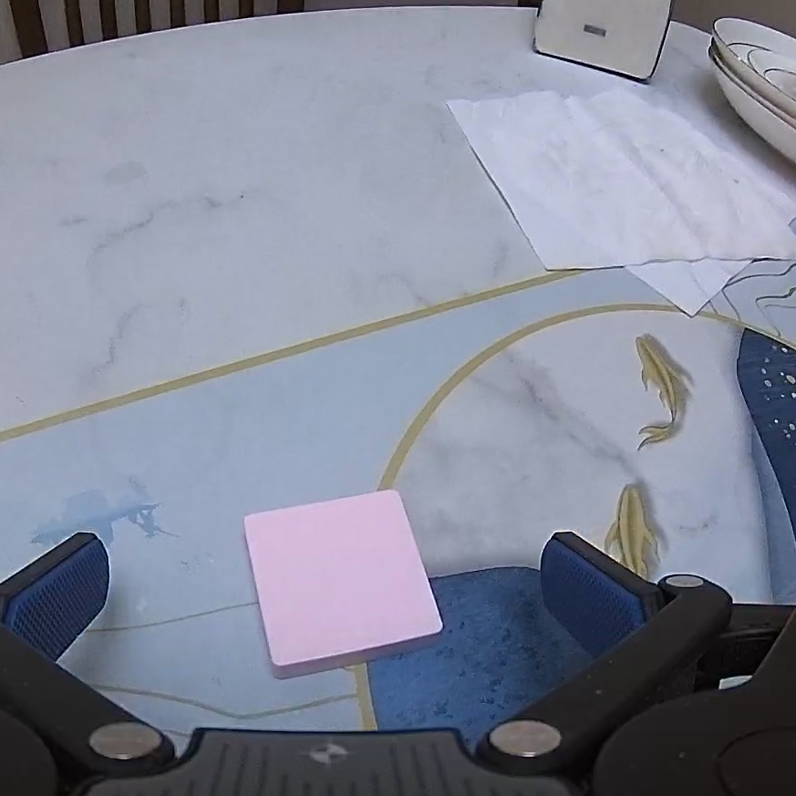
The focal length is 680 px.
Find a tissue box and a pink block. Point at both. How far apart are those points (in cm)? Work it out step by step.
Tissue box: at (604, 17), depth: about 37.5 cm
Pink block: at (341, 576), depth: about 16.1 cm
Difference across the image: about 33.5 cm
Depth difference = 37.5 - 16.1 = 21.4 cm
Total distance = sqrt(difference across the image^2 + depth difference^2) = sqrt(33.5^2 + 21.4^2) = 39.8 cm
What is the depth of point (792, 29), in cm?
153.6
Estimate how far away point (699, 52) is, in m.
0.463
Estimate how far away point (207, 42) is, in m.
0.393
